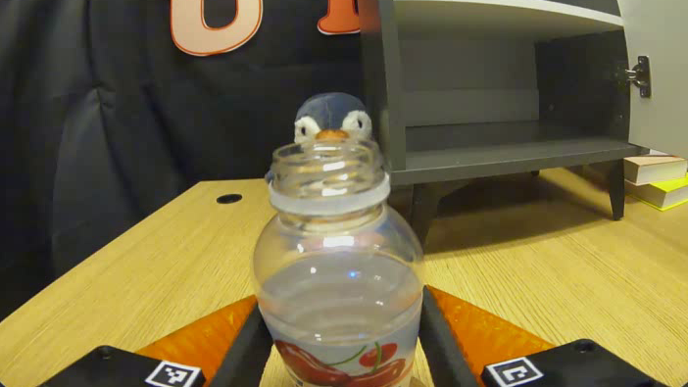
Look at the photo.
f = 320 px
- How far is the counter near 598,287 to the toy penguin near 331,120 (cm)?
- Estimated: 39.5 centimeters.
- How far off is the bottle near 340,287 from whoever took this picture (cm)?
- Around 10.7 centimeters.
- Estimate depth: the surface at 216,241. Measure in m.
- The depth is 0.488 meters.
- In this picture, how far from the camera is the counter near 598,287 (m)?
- The camera is 0.250 meters from the counter near 598,287.
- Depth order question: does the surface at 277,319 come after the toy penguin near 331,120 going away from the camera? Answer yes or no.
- No.
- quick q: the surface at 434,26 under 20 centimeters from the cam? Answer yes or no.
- No.
